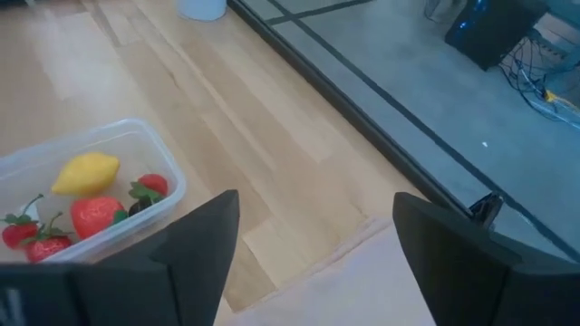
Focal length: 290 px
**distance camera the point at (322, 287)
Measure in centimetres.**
31.4

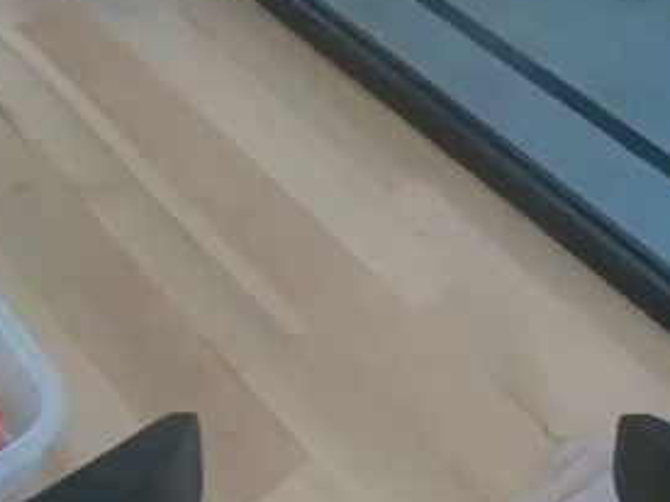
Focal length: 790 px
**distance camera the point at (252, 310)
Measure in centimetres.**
39.4

